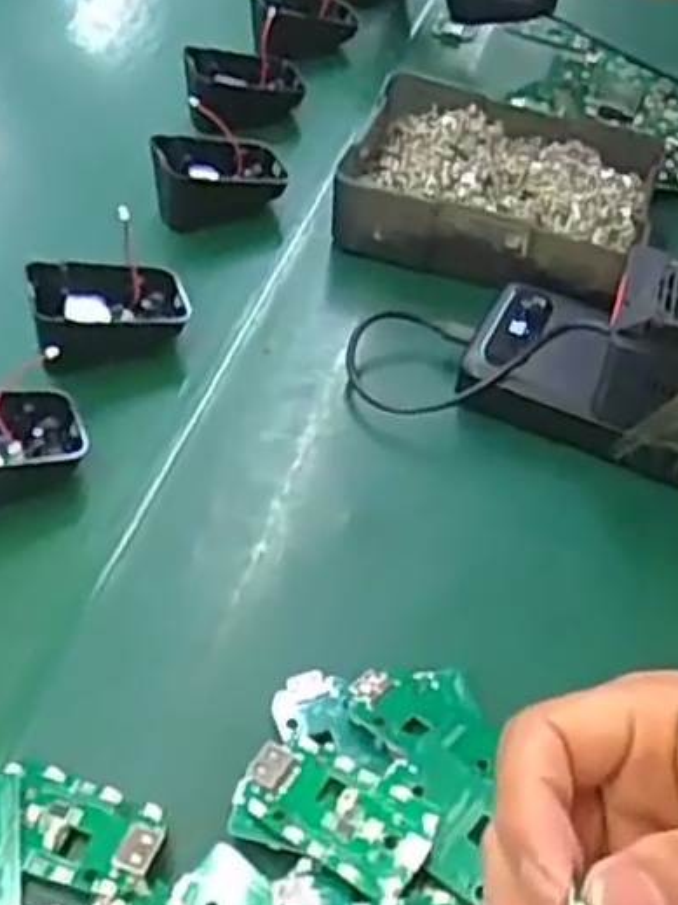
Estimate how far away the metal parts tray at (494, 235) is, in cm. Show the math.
Endpoints: (343, 156), (647, 231)
Real size ≈ 16.7 cm
Size in the image = √((647 − 343)² + (231 − 156)²) = 313 px
Focal length ≈ 1100 px
Depth = focal length × real size ÷ size in the image = 1100 × 16.7 ÷ 313 = 58.7 cm
